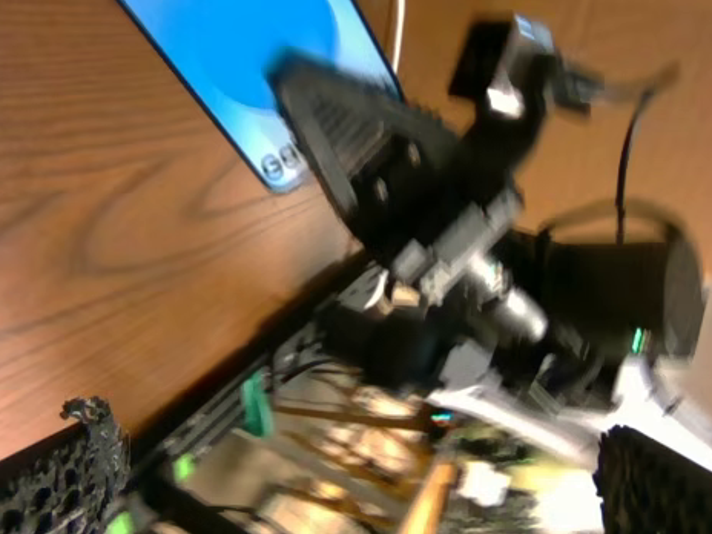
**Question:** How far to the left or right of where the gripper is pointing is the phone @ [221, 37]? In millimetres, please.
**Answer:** 52mm to the left

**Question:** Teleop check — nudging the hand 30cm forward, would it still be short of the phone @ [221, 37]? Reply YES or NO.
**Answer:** NO

